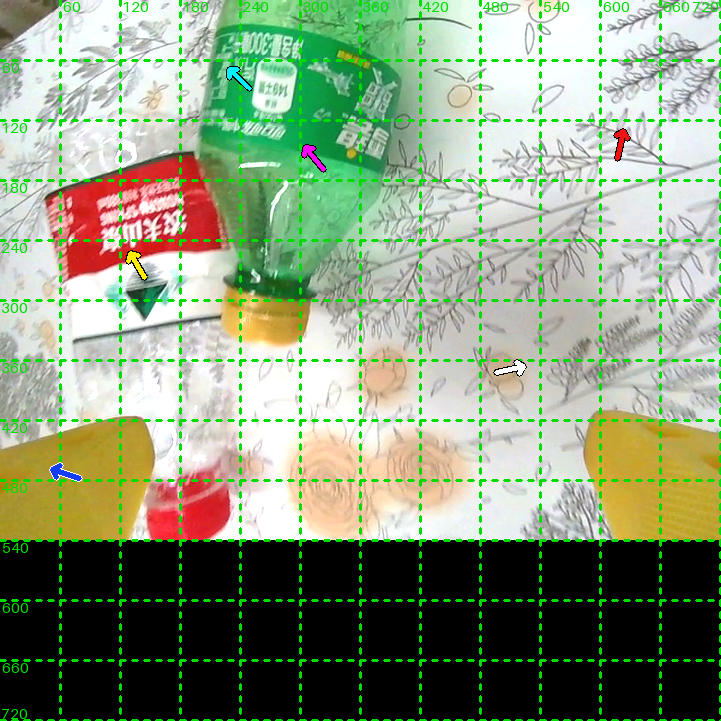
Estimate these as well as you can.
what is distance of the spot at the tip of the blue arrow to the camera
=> I'd say 0.068 metres.
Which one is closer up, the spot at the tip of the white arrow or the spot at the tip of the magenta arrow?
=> The spot at the tip of the magenta arrow is the nearer one.
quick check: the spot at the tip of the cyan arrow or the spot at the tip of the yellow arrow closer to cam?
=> The spot at the tip of the cyan arrow is nearer the lens.
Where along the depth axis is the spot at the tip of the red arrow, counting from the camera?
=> About 0.137 metres.
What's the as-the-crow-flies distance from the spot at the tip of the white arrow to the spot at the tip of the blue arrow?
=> Straight line: 0.133 metres.
